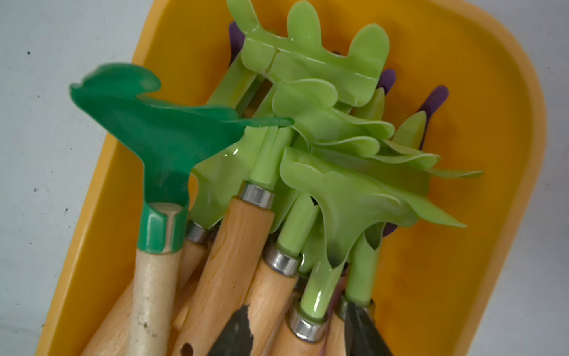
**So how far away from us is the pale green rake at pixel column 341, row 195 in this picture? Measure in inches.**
The pale green rake at pixel column 341, row 195 is at a depth of 4.6 inches.

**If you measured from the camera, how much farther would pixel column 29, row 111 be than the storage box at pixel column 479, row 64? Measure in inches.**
From the viewpoint, pixel column 29, row 111 is farther than the storage box at pixel column 479, row 64 by approximately 3.2 inches.

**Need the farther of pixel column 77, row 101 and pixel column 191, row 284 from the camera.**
When pixel column 77, row 101 and pixel column 191, row 284 are compared by camera distance, the farther is pixel column 191, row 284.

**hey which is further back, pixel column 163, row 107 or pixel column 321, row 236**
Of pixel column 163, row 107 and pixel column 321, row 236, the one farther from the camera is pixel column 321, row 236.

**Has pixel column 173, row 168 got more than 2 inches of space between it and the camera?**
Yes.

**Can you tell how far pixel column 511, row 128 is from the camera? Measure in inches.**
Pixel column 511, row 128 sits 4.1 inches from the camera.

